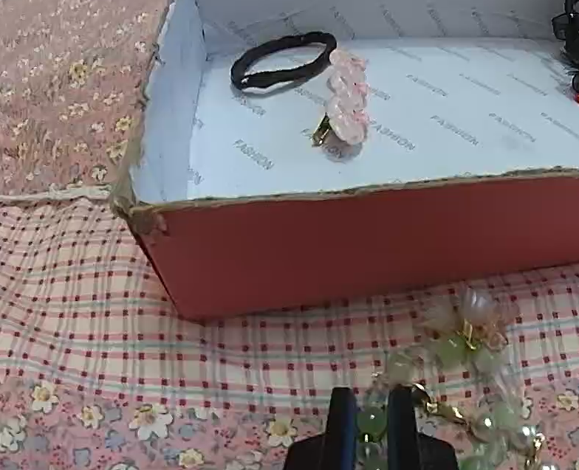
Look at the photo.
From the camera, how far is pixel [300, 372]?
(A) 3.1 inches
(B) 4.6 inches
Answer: (B) 4.6 inches
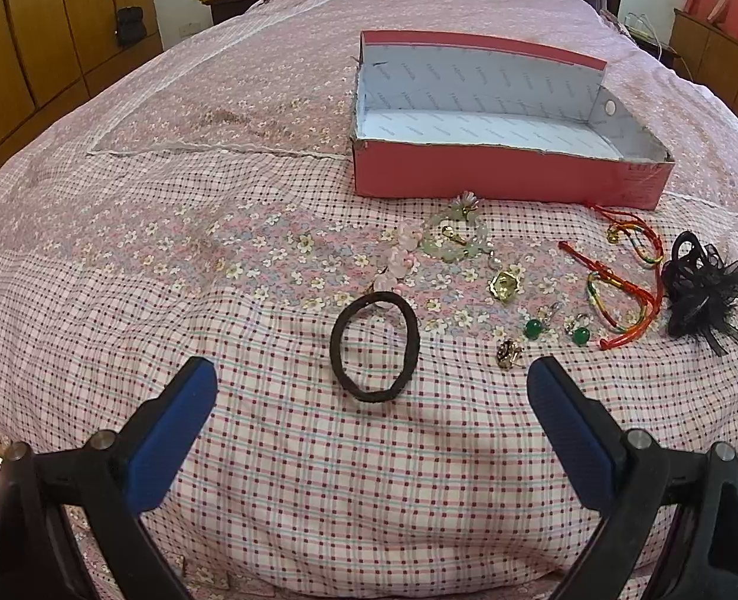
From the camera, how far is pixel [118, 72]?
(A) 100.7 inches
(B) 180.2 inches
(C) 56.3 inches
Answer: (C) 56.3 inches
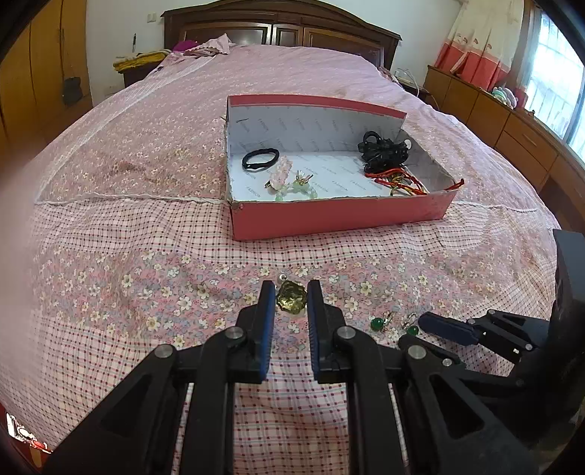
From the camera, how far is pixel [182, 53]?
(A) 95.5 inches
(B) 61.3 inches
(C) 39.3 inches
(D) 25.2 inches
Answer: (C) 39.3 inches
